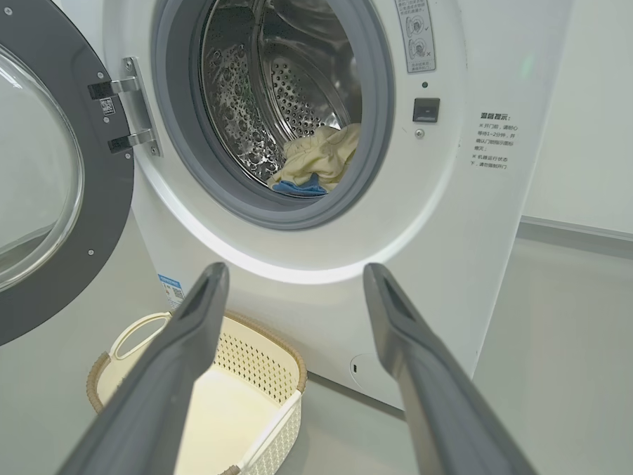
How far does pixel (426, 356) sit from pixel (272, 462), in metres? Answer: 0.456
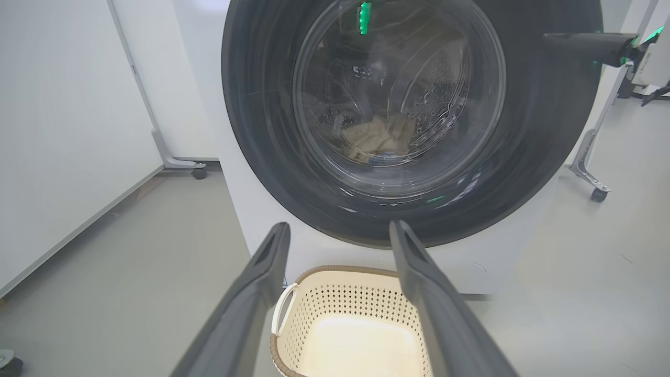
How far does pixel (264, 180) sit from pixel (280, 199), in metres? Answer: 0.043
